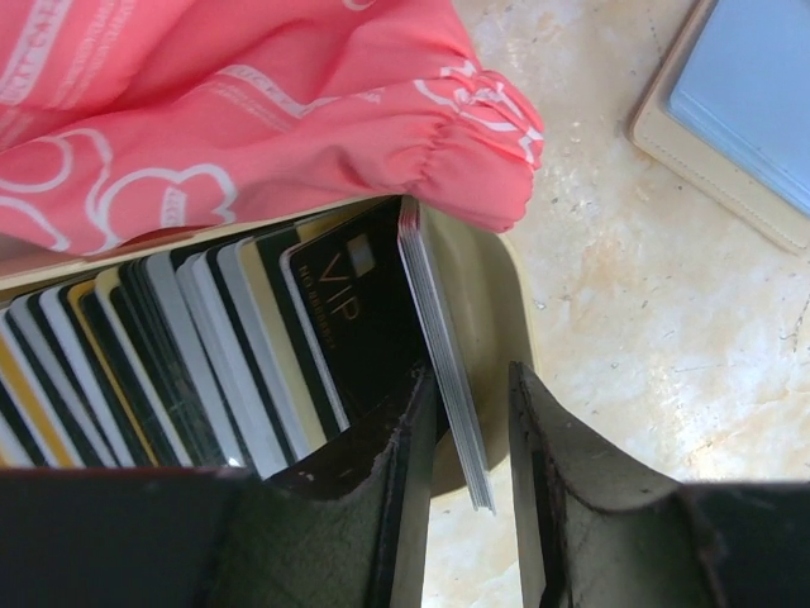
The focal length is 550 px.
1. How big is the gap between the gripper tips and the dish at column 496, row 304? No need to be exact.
3 cm
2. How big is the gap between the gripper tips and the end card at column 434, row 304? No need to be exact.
2 cm
